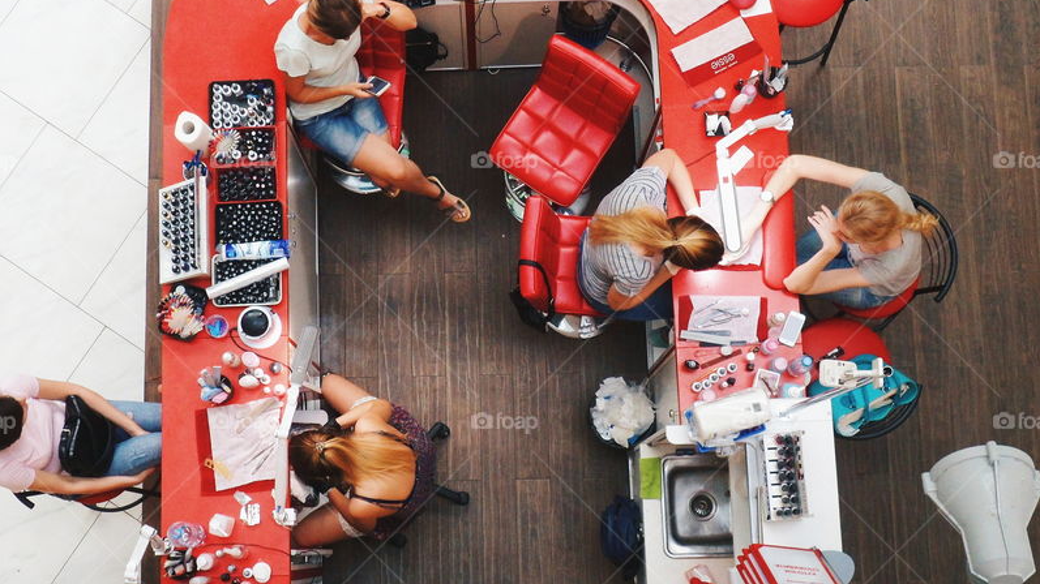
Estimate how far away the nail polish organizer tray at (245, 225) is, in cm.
353.9
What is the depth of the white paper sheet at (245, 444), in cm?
339.6
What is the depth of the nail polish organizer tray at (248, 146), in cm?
358.6
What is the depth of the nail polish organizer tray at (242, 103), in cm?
362.9
